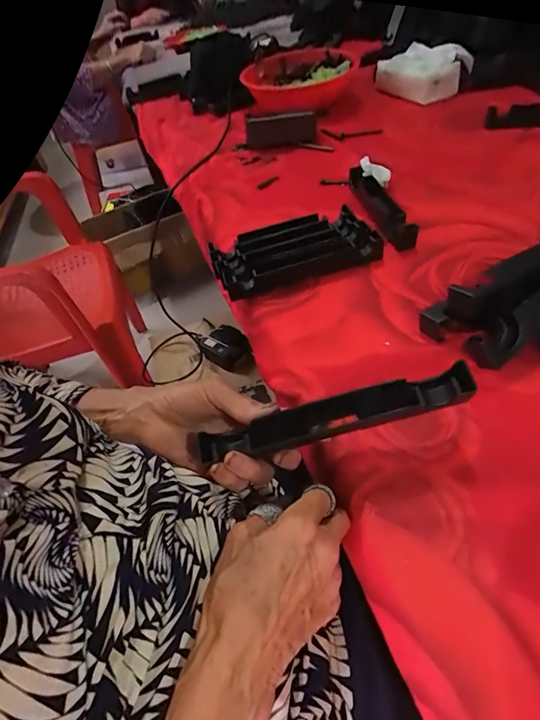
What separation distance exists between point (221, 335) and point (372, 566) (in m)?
0.608

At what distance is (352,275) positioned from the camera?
0.491 m

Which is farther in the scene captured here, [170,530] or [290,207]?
[290,207]

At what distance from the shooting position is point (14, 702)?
0.166 meters

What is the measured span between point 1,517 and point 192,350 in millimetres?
713

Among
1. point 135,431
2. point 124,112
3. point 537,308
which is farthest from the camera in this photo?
point 124,112

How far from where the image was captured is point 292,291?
48.8 cm

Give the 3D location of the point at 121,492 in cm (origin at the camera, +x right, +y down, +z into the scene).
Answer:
(-10.1, 9.1, 28.2)

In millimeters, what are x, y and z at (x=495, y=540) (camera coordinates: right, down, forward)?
(150, 120, 273)

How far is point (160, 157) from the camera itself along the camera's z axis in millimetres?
950

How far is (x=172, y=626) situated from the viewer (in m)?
0.239

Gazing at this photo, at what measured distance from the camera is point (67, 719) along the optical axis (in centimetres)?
17.9

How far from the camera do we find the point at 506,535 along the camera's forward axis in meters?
0.274

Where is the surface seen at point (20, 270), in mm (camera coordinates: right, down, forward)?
(-366, -132, 607)

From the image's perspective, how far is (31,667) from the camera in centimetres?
17.4

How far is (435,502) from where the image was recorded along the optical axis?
0.294 metres

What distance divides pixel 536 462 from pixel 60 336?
0.729m

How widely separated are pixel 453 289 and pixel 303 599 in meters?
0.293

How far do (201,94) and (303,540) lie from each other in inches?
38.06

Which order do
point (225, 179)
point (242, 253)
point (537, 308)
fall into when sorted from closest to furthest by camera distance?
point (537, 308)
point (242, 253)
point (225, 179)

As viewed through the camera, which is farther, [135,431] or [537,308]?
[537,308]

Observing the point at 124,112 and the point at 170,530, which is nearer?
the point at 170,530

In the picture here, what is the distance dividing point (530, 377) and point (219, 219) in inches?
18.51
